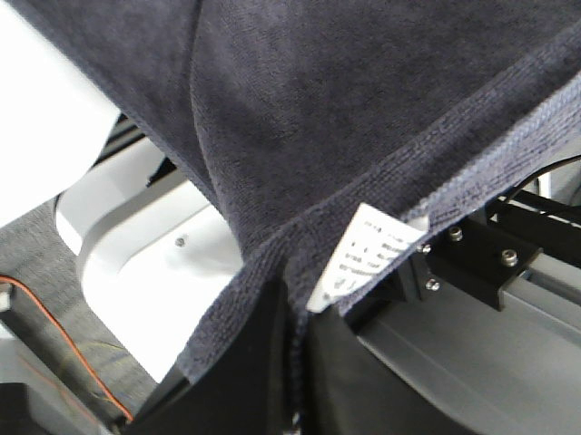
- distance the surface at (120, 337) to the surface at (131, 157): 9.1 inches
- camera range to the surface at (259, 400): 2.6 inches
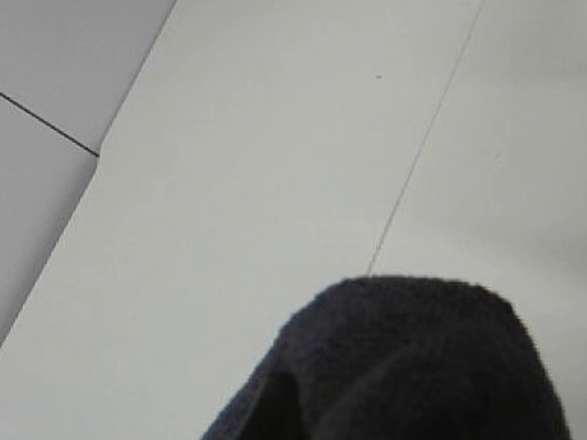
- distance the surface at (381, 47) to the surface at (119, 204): 17.4 inches
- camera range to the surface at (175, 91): 43.9 inches
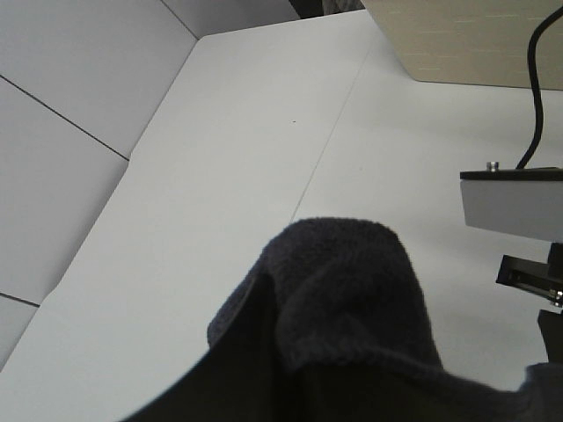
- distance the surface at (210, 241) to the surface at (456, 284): 17.5 inches
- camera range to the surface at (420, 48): 25.2 inches
